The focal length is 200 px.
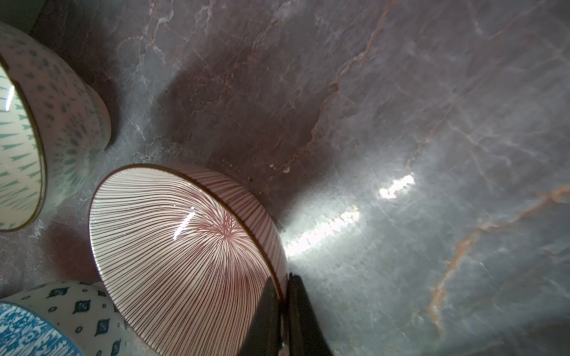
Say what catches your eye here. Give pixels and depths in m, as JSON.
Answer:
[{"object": "pinkish striped bowl", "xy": [185, 246], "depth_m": 0.145}]

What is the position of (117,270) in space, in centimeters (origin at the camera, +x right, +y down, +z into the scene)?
(-10.0, 5.5, 12.2)

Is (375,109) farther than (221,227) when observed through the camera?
No

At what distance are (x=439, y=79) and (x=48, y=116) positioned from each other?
0.197 meters

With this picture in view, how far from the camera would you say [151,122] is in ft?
0.485

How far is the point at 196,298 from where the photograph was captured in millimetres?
139

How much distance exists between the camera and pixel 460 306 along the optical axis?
0.138 metres

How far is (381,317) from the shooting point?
153mm

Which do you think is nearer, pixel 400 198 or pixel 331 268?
pixel 400 198

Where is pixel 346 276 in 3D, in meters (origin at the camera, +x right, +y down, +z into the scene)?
(0.048, 0.071, 0.150)

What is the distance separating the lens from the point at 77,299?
163 mm

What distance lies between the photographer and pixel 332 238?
0.144m

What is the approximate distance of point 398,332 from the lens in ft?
0.506

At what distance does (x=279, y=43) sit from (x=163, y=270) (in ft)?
0.512

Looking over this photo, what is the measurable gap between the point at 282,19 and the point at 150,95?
10.2cm

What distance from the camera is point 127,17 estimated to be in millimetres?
130

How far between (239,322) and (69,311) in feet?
0.457
